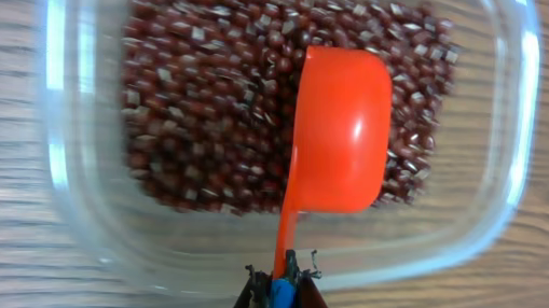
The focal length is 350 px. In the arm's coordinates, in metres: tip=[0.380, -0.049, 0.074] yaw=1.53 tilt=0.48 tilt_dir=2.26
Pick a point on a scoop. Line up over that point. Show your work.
Scoop: at (344, 89)
Spot straight below the gripper: (230, 216)
Gap right in the image ≈ 0.025 m
Gap up in the image ≈ 0.056 m
Image right, in the arm's axes = (cos(yaw), sin(yaw)) = (cos(1.53), sin(1.53)) = (0.041, 0.999)
Image up, in the arm's axes = (-sin(yaw), cos(yaw)) = (-0.999, 0.041)
Move = gap right × image right + gap up × image up = 0.025 × (0.041, 0.999) + 0.056 × (-0.999, 0.041) = (-0.055, 0.027) m
Target = tip + move = (0.380, -0.049) + (-0.055, 0.027) = (0.325, -0.022) m
Distance to move = √((-0.055)² + 0.027²) = 0.061 m
Lined up before moving (within 0.02 m)? 0.061 ≥ 0.02, so no
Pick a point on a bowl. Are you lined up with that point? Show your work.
Bowl: at (179, 253)
Spot straight below the gripper: (230, 216)
Gap right in the image ≈ -0.024 m
Gap up in the image ≈ -0.016 m
Image right, in the arm's axes = (cos(yaw), sin(yaw)) = (cos(1.53), sin(1.53)) = (0.041, 0.999)
Image up, in the arm's axes = (-sin(yaw), cos(yaw)) = (-0.999, 0.041)
Move = gap right × image right + gap up × image up = -0.024 × (0.041, 0.999) + (-0.016) × (-0.999, 0.041) = (0.015, -0.025) m
Target = tip + move = (0.380, -0.049) + (0.015, -0.025) = (0.395, -0.074) m
Distance to move = √(0.015² + (-0.025)²) = 0.029 m
Lined up (within 0.02 m)? 0.029 ≥ 0.02, so no
